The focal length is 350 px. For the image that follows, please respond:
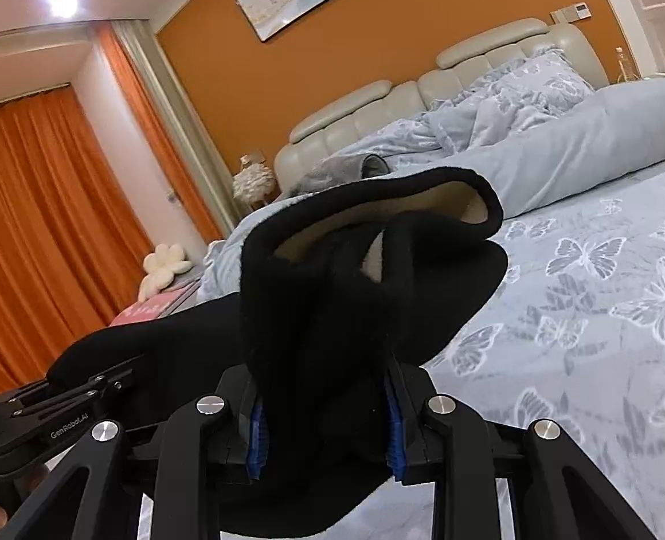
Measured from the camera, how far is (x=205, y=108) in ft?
7.214

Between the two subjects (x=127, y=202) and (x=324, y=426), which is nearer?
(x=324, y=426)

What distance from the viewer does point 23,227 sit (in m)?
1.587

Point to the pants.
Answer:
[370, 277]

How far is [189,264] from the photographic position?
88.52 inches

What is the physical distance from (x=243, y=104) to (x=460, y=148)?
156.0cm

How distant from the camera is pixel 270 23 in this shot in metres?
1.769

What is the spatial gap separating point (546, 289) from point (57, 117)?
291.5 cm

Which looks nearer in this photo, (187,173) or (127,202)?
(187,173)

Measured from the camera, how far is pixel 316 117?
5.992 ft

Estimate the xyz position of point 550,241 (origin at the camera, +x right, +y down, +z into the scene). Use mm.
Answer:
(398, -47, 563)

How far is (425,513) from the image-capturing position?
0.910 ft

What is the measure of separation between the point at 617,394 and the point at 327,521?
12.53 inches

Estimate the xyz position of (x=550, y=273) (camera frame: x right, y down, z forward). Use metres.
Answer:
(0.346, 0.009, 0.492)

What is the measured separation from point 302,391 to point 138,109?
7.711 feet

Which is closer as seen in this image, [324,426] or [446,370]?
[324,426]

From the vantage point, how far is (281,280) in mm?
72

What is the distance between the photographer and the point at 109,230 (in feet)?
7.111
